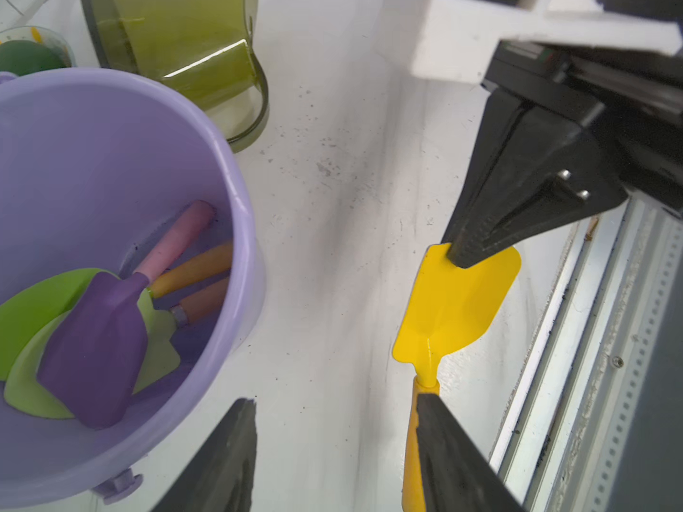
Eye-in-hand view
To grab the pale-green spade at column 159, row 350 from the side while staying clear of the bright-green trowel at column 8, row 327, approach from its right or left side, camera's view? right
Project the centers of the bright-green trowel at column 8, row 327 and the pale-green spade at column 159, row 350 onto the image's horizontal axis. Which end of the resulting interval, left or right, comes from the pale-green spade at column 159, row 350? right
